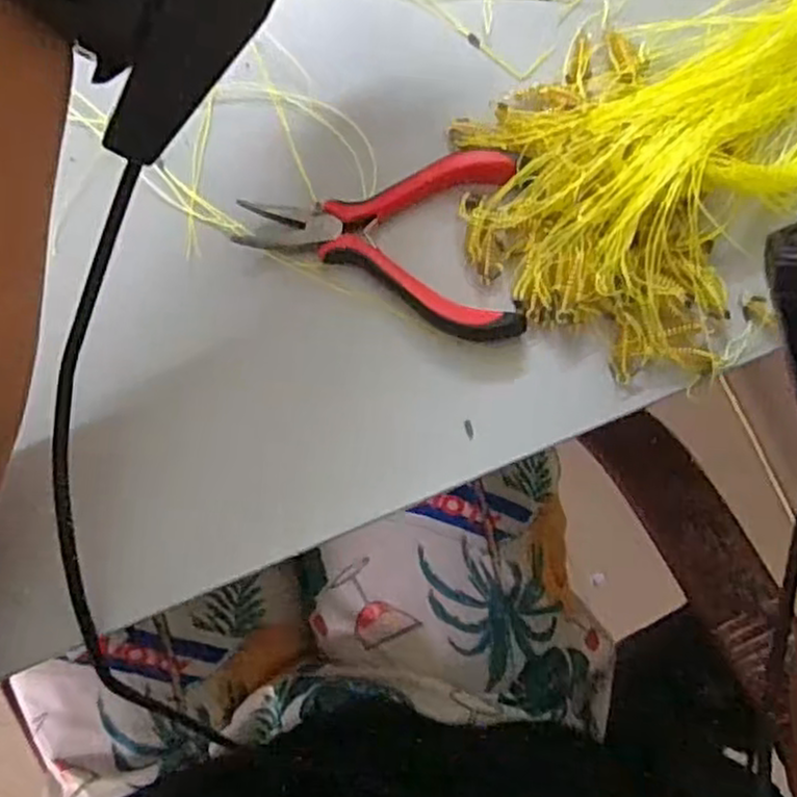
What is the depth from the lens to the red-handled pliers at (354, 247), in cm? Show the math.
Opposite edges: (237, 200), (499, 185)
Actual size across the line of sight ≈ 10.6 cm
Apparent size = √((499 − 237)² + (200 − 185)²) = 262 px
Focal length ≈ 760 px
Depth = focal length × actual size / apparent size = 760 × 10.6 / 262 = 30.7 cm
